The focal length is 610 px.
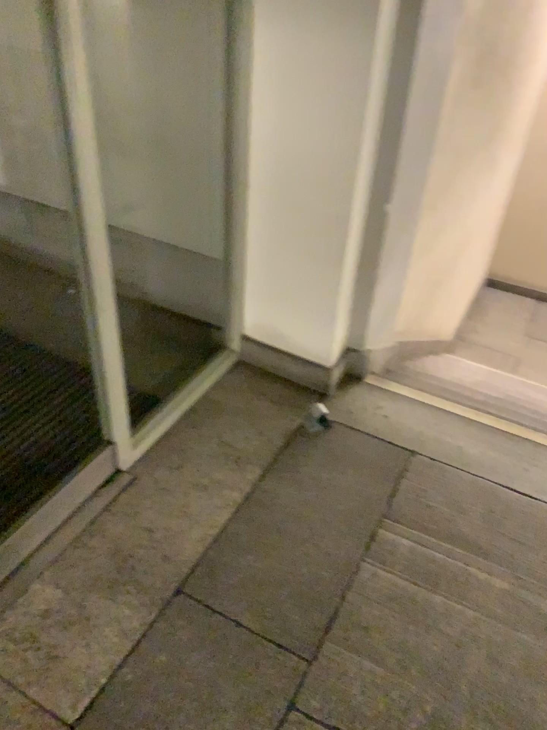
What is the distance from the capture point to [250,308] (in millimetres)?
2148

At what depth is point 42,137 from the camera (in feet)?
8.07

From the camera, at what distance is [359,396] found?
2.11 metres

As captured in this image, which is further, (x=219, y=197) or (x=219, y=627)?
(x=219, y=197)

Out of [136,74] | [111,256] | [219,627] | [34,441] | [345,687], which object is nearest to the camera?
[345,687]

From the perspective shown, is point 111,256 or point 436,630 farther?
point 111,256

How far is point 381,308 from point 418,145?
1.76ft

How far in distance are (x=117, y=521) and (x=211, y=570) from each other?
300 mm

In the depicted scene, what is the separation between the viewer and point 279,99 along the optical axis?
1708 millimetres

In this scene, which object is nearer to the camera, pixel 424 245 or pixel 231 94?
pixel 231 94

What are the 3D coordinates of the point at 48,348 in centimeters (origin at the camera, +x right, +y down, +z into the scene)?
(-84, -3, 227)

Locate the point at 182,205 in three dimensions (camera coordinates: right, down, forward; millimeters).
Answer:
(-333, -561, 2246)

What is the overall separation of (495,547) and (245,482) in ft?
2.33

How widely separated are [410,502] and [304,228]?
88cm

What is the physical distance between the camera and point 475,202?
11.2 feet

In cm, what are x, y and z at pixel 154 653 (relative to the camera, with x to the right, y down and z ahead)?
(-26, 66, 135)

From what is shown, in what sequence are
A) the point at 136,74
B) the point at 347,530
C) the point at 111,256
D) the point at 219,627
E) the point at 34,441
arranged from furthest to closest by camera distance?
the point at 111,256, the point at 136,74, the point at 34,441, the point at 347,530, the point at 219,627

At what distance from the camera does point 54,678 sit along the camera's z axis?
1296 mm

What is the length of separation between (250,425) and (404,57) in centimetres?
116

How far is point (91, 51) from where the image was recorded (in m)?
2.09

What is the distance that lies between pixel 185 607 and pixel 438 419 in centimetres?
105

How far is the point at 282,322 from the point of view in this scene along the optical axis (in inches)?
83.5

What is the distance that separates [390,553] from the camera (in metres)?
1.60
